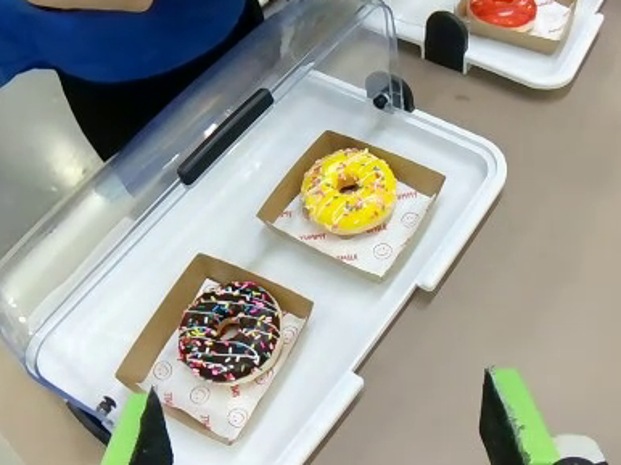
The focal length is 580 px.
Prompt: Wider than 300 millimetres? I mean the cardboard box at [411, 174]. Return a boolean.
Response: False

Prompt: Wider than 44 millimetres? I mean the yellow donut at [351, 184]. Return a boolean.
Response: True

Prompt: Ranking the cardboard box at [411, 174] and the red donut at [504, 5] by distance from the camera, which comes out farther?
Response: red donut

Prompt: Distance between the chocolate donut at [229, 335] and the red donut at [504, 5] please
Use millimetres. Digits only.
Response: 527

